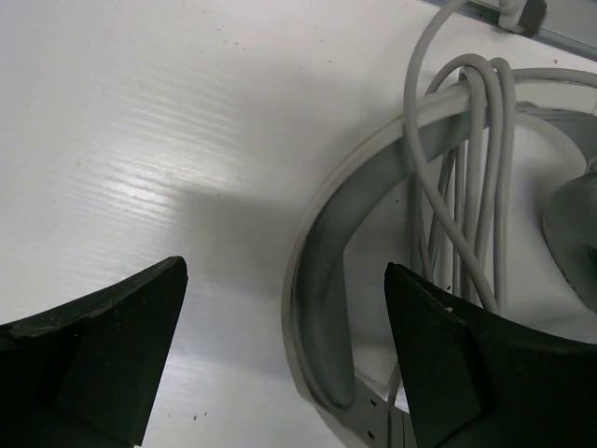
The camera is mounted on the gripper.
point (131,175) camera range: 16.5 centimeters
point (304,359) distance to camera: 14.8 centimeters
distance from camera to point (371,110): 17.3 centimeters
